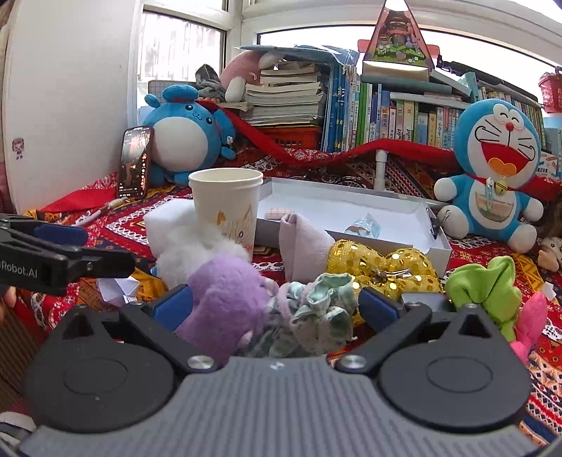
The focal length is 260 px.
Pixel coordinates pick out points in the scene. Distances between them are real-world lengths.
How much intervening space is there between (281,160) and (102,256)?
0.467 m

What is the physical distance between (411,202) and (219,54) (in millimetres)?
796

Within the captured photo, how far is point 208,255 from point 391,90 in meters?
0.539

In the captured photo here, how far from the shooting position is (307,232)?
237mm

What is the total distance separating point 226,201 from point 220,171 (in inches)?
2.76

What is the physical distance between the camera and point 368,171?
56.3 cm

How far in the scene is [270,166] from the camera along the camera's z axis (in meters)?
0.629

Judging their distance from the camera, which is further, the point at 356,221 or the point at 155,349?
the point at 356,221

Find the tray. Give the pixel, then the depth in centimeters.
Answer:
[403,207], 44.2 centimeters

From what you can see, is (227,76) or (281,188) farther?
(227,76)

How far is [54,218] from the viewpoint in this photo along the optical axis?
0.357 m

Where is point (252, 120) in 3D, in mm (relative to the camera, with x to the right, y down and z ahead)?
(-61, -250, 593)

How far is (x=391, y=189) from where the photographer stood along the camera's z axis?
550mm

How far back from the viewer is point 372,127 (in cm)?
54.3

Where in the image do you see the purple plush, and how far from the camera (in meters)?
(224, 299), 0.152 meters

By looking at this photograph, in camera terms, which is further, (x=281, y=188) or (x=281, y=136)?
(x=281, y=136)

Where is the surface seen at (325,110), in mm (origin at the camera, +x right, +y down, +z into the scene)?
(108, -261, 553)

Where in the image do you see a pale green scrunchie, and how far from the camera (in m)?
(316, 309), 0.137 m

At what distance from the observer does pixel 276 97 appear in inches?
22.05

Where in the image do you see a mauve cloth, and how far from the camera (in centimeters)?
[303, 246], 23.4 centimeters

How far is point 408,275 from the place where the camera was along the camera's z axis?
7.81 inches
